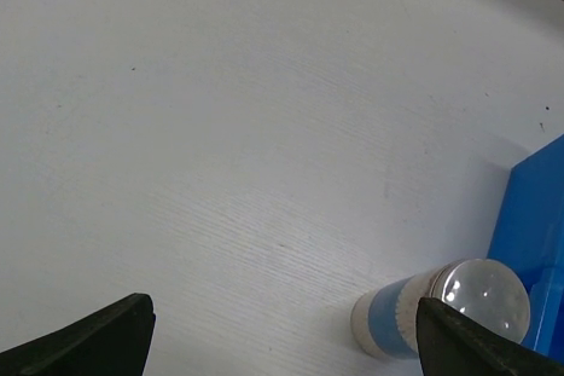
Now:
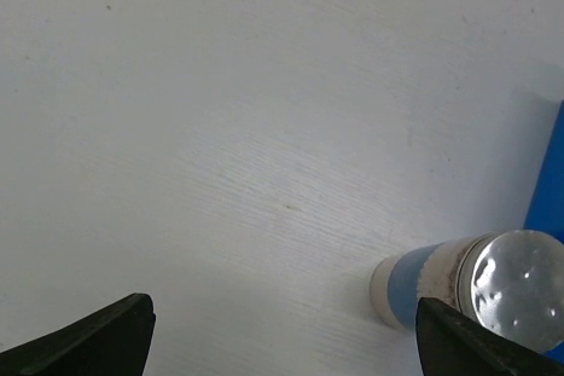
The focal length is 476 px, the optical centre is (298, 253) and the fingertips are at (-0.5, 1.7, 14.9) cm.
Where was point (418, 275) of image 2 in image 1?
[396, 300]
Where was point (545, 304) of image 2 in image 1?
[500, 318]
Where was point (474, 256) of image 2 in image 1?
[443, 279]
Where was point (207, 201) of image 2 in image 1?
[208, 236]
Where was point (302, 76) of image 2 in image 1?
[295, 135]
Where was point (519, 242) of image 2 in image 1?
[479, 267]
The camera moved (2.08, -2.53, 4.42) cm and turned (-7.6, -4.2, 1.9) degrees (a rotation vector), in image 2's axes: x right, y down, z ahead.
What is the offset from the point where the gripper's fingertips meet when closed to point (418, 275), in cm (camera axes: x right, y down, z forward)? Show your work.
Same point in image 1: (396, 300)
Lens distortion: small
With the camera's turn undone = (396, 300) rotated by (7.6, 4.2, -1.9) degrees = (433, 233)
Parallax in y = 233 - 275 = -42 px
Pixels from centre = 233 - 253 = -20 px
Depth = (focal length × move down - pixels from centre × move ahead) / parallax = (476 × (-2.53) - (-20) × 4.42) / (-42) = (-1204.28 - (-88.4)) / (-42) = -1115.88 / (-42) = 26.6 cm
Right of the camera = (x - centre x) × depth / focal length = (418 - 298) × 26.6 / 476 = 6.7 cm
Down from the camera = (y - centre y) × depth / focal length = (275 - 253) × 26.6 / 476 = 1.2 cm
From the fingertips = (right, down, depth) - fingertips = (6.7, 1.2, 26.6) - (-0.5, 1.7, 14.9) = (7.2, -0.5, 11.7) cm
Between the fingers? no
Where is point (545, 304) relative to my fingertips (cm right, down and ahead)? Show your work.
Same point in image 1: (500, 318)
Lens distortion: small
With the camera's turn undone = (500, 318) rotated by (7.6, 4.2, -1.9) degrees = (542, 248)
Parallax in y = 248 - 304 = -56 px
Pixels from centre = 248 - 253 = -5 px
Depth = (focal length × move down - pixels from centre × move ahead) / parallax = (476 × (-2.53) - (-5) × 4.42) / (-56) = (-1204.28 - (-22.1)) / (-56) = -1182.18 / (-56) = 21.1 cm
Right of the camera = (x - centre x) × depth / focal length = (545 - 298) × 21.1 / 476 = 10.9 cm
Down from the camera = (y - centre y) × depth / focal length = (304 - 253) × 21.1 / 476 = 2.3 cm
From the fingertips = (right, down, depth) - fingertips = (10.9, 2.3, 21.1) - (-0.5, 1.7, 14.9) = (11.4, 0.6, 6.2) cm
Between the fingers? no
